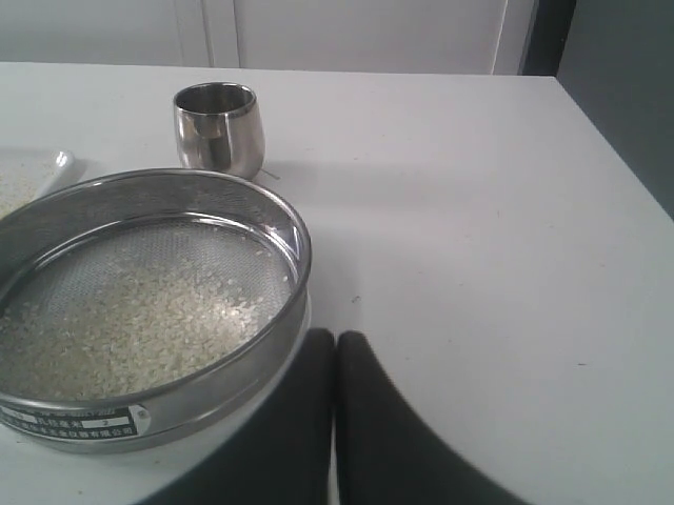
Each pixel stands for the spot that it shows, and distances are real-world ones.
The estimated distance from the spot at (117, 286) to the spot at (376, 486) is 34.4 cm.
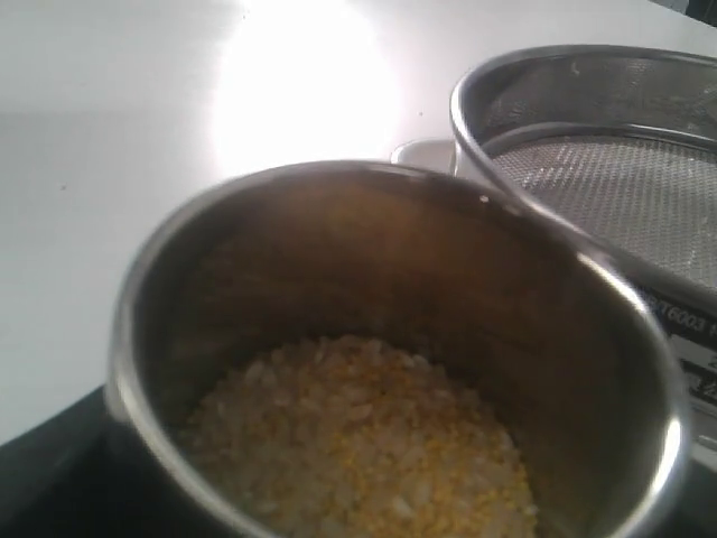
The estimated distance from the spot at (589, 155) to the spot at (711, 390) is 18.5 cm.
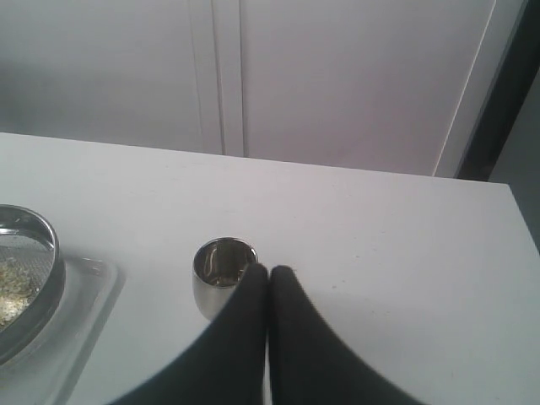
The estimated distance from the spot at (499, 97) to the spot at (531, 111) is 10.1 cm.
